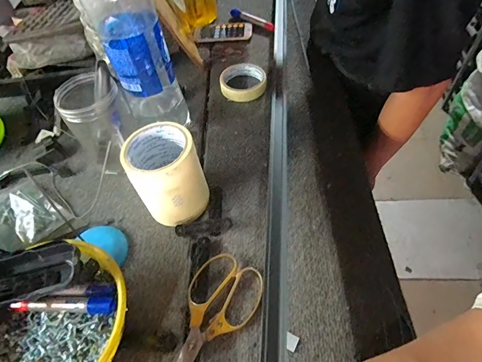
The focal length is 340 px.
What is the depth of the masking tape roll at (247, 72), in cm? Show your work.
Edge pixels: (219, 83), (266, 83)
Physical size ≈ 9.3 cm
Apparent size = 266 - 219 = 47 px
Depth = focal length · physical size / apparent size = 340 · 9.3 / 47 = 67.3 cm
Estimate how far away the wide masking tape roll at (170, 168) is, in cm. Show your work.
Edge pixels: (148, 124), (181, 224)
Physical size ≈ 14.7 cm
Apparent size = √((181 - 148)² + (224 - 124)²) = 105 px
Depth = focal length · physical size / apparent size = 340 · 14.7 / 105 = 47.6 cm
